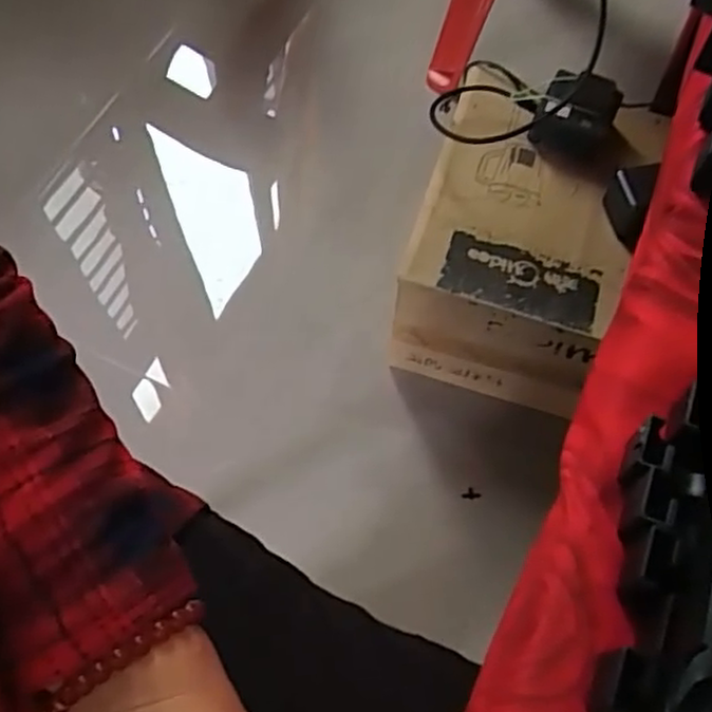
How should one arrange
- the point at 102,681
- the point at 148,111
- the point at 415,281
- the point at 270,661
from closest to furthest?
the point at 102,681, the point at 270,661, the point at 415,281, the point at 148,111

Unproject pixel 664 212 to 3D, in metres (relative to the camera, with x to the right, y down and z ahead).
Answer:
(0.176, -0.082, 0.419)

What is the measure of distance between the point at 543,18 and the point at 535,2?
1.28 inches

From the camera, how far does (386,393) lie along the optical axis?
0.914m

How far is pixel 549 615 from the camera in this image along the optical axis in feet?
1.003

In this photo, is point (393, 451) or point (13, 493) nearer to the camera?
point (13, 493)

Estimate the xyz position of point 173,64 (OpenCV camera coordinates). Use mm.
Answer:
(-441, -704, 1780)

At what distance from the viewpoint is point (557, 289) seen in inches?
30.44

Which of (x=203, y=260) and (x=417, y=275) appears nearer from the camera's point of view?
(x=417, y=275)

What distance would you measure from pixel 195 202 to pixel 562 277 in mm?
1318

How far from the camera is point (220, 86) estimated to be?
5.559 feet

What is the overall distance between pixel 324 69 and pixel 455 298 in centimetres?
92.0

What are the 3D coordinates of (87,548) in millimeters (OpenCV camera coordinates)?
(-97, 70, 266)

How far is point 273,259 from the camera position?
2.129 m

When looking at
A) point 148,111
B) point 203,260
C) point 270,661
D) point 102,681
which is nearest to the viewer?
point 102,681

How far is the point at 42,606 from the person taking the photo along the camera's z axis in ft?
0.861

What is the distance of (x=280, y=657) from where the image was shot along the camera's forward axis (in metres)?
0.386

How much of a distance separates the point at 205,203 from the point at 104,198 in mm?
940

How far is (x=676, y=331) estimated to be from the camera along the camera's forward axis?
368 mm

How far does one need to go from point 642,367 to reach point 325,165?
1.472 metres

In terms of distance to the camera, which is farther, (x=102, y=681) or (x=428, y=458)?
(x=428, y=458)

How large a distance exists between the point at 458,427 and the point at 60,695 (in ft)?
2.299

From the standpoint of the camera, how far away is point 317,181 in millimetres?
1802
